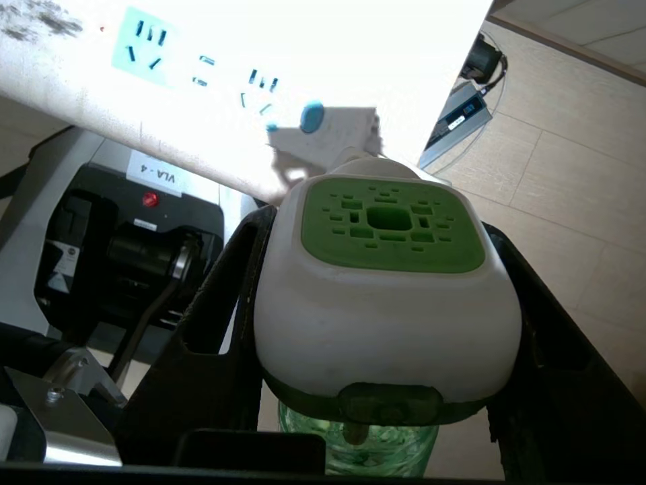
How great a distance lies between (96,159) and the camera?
2.774ft

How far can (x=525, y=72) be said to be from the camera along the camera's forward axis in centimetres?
101.1

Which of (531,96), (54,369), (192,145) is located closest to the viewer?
(192,145)

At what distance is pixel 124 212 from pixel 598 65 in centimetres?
109.9

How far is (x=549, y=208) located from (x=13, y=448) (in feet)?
3.763

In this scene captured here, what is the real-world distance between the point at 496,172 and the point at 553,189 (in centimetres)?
15.7

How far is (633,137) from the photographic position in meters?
1.050

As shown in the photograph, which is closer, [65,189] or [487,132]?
[65,189]

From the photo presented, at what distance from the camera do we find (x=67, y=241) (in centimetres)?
90.0

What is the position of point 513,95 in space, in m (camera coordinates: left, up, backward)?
(-0.456, 0.351, -1.023)

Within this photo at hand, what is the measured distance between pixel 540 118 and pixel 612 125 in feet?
0.597

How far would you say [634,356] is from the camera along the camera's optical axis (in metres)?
1.213

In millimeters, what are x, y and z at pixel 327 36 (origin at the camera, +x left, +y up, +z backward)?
(-3, 127, -269)

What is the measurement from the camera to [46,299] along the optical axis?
0.849m

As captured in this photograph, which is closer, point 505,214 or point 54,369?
point 54,369

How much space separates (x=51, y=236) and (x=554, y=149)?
1.148 m

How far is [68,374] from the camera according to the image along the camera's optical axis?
0.392m

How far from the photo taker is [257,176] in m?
0.284

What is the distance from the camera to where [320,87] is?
0.274 metres

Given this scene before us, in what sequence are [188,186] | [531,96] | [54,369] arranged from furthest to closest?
[531,96]
[188,186]
[54,369]

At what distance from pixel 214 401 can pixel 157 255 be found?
895 millimetres

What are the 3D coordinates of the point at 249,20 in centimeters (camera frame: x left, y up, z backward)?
(4.4, 13.5, -26.6)
